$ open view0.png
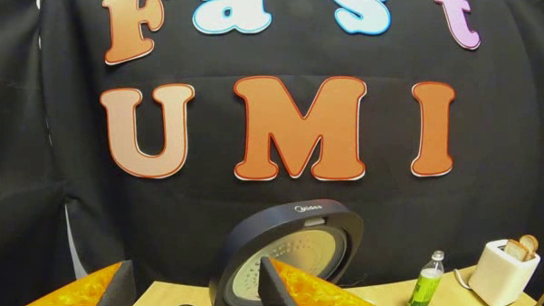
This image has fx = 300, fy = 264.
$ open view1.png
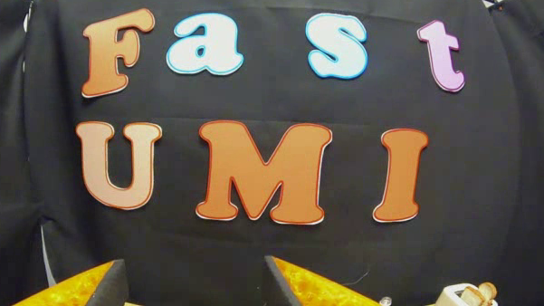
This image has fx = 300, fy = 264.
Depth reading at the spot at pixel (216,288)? 0.814 metres.
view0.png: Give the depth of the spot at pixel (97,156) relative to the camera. 0.875 metres.
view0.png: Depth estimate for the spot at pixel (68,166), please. 0.838 metres.
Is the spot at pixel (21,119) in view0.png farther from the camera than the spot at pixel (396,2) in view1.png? No.
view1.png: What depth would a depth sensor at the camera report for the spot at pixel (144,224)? 0.814 metres.
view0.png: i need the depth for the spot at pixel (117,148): 0.824 metres.
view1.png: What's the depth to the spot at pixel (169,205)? 0.807 metres.
